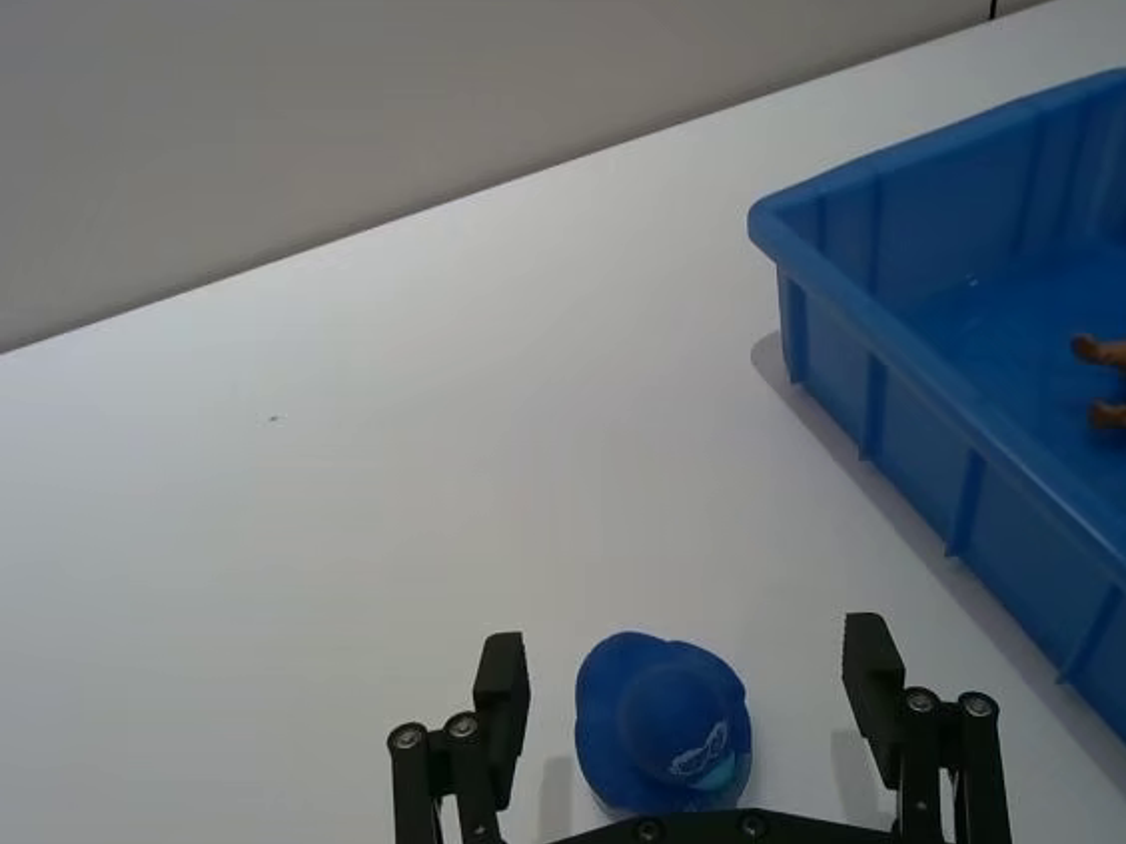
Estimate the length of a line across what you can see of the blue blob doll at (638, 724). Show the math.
Actual span ≈ 4.3 cm
Endpoints: (575, 724), (749, 724)
Span in pixels = 749 − 575 = 174 px
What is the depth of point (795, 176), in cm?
41.4
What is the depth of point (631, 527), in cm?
26.8
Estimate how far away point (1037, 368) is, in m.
0.29
